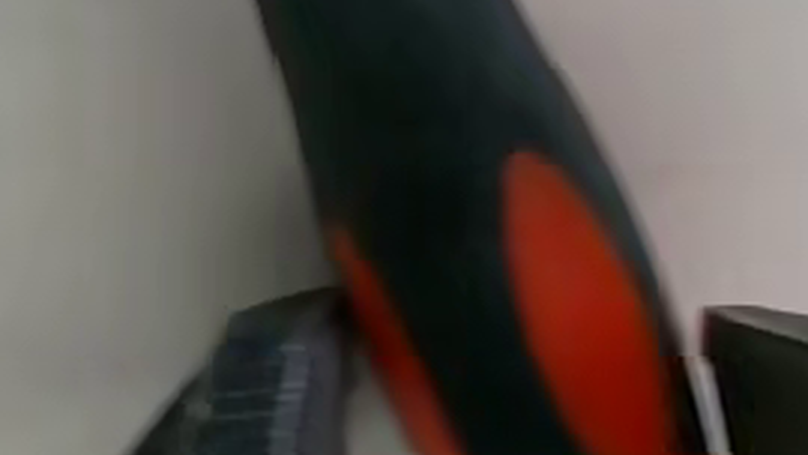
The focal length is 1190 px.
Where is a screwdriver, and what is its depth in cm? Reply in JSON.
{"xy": [489, 255], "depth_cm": 9.9}
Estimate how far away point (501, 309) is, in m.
0.099
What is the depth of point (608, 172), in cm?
10.9
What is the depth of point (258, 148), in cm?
10.8
